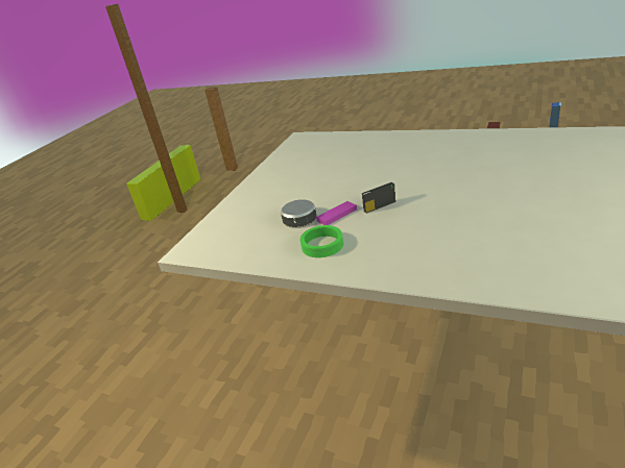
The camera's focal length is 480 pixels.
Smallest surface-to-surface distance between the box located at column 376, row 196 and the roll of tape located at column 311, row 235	0.110 m
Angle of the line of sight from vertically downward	59 degrees
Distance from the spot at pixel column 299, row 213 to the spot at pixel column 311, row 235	0.076 m
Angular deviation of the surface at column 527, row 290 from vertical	90 degrees
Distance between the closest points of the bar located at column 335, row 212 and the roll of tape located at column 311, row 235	0.035 m
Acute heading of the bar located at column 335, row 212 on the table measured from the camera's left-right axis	37 degrees
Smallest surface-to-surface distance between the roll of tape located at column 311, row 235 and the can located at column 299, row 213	0.051 m
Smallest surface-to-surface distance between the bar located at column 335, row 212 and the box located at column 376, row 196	0.020 m
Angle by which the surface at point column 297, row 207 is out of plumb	90 degrees
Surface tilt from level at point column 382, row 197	90 degrees
